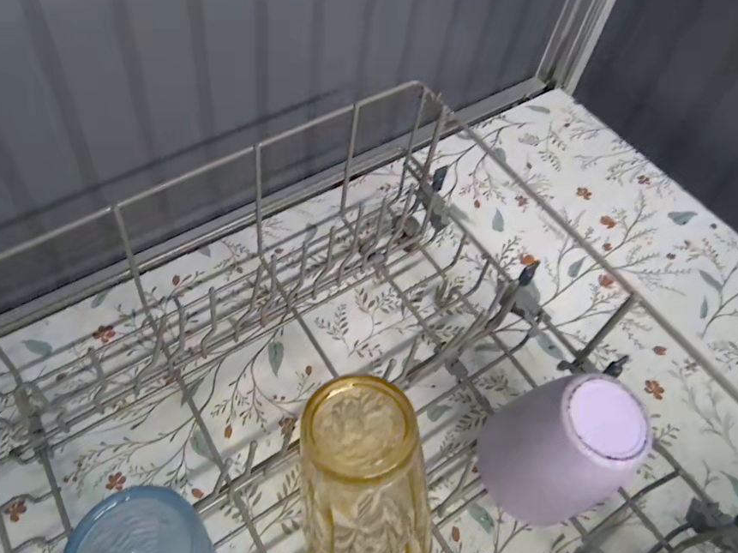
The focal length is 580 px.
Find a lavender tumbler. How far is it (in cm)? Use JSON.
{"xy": [567, 440], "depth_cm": 32.3}
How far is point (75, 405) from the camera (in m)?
0.478
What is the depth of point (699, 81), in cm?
61.9
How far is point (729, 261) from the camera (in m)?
0.576
